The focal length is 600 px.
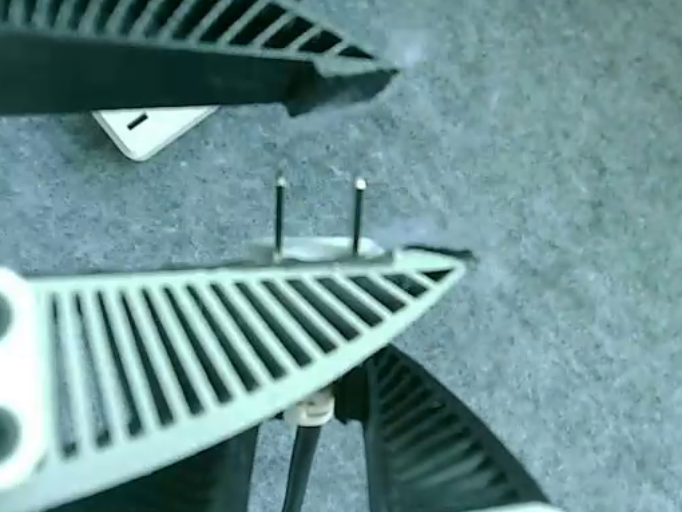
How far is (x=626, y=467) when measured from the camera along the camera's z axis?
24.4cm

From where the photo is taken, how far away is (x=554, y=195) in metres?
0.23

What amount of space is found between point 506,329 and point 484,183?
2.21 inches

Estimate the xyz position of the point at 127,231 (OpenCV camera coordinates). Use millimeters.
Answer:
(-71, -8, 202)

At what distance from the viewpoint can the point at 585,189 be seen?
0.776ft

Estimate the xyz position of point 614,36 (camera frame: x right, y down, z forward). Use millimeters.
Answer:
(109, -88, 239)

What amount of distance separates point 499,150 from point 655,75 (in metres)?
0.08

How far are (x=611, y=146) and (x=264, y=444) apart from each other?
0.17 meters

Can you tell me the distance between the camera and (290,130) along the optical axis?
212 millimetres

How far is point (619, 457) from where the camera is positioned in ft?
0.80

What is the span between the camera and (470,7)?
0.737ft

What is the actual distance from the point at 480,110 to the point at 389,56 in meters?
0.04

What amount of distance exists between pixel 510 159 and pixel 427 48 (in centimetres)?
5.2

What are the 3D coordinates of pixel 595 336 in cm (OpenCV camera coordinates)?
(10.0, 3.1, 23.9)

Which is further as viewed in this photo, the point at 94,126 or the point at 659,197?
the point at 659,197

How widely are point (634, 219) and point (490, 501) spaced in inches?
7.56

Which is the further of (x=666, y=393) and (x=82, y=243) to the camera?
(x=666, y=393)

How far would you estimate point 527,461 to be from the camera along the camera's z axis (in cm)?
23.5

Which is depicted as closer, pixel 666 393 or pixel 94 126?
pixel 94 126

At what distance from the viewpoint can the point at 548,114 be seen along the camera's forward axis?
9.16 inches

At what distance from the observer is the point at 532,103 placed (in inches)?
9.10
